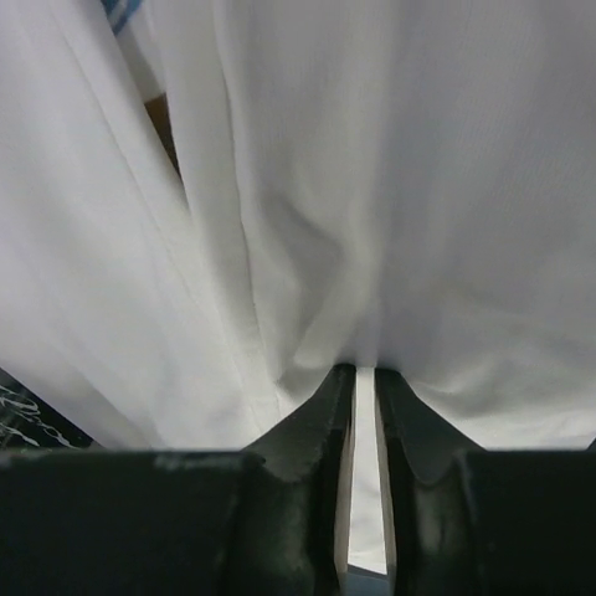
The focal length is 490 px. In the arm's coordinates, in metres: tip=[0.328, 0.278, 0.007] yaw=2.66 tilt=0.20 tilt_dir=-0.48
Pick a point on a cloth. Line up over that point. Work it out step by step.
Cloth: pixel (493, 199)
Going straight down, the gripper lands at: (364, 366)
Gap right in the image ≈ 0.026 m
Gap up in the image ≈ 0.071 m
Image right, in the arm's axes = (cos(yaw), sin(yaw)) = (cos(2.66), sin(2.66)) = (-0.886, 0.463)
Image up, in the arm's axes = (-sin(yaw), cos(yaw)) = (-0.463, -0.886)
Move = gap right × image right + gap up × image up = 0.026 × (-0.886, 0.463) + 0.071 × (-0.463, -0.886) = (-0.056, -0.051) m
New position = tip + move = (0.328, 0.278) + (-0.056, -0.051) = (0.272, 0.227) m
Distance to move = √((-0.056)² + (-0.051)²) = 0.076 m
Lined up before the move (within 0.02 m)? 0.076 ≥ 0.02, so no
